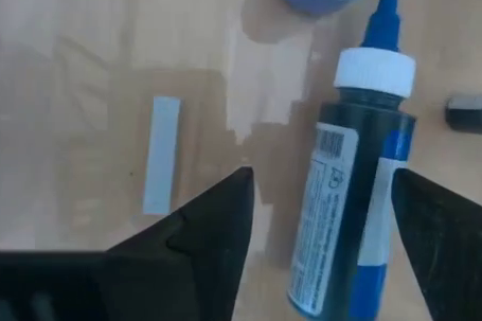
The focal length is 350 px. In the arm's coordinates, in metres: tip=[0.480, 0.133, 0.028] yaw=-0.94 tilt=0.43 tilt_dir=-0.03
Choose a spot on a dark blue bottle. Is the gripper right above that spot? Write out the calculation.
Dark blue bottle: pixel (353, 210)
Going straight down, the gripper lands at: (317, 190)
Offset right in the picture ≈ 0.010 m
Offset up in the picture ≈ -0.006 m
Picture right, in the arm's axes = (cos(yaw), sin(yaw)) = (cos(-0.94), sin(-0.94)) = (0.590, -0.808)
Picture up, in the arm's axes = (-sin(yaw), cos(yaw)) = (0.808, 0.590)
Move = offset right × picture right + offset up × picture up = 0.010 × (0.590, -0.808) + (-0.006) × (0.808, 0.590) = (0.001, -0.012) m
Goal = tip + move = (0.480, 0.133) + (0.001, -0.012) = (0.481, 0.121) m
Distance to move = √(0.001² + (-0.012)²) = 0.012 m
Lined up (within 0.02 m)? 0.012 < 0.02, so yes
